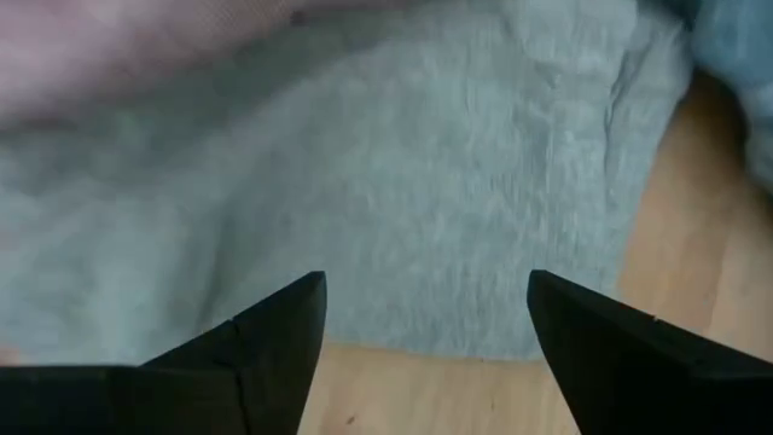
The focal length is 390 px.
Query: how far is the grey cloth near (408,151) away from the gripper tips
(in centimeters) A rough figure will do.
Result: 5 cm
